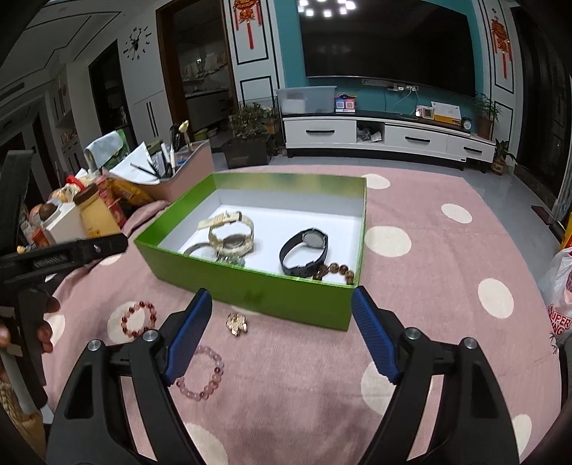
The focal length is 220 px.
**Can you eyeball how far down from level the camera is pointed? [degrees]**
38

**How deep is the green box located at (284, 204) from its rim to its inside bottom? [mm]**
70

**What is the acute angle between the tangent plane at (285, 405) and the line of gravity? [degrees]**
90

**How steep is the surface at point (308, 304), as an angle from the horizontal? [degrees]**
90

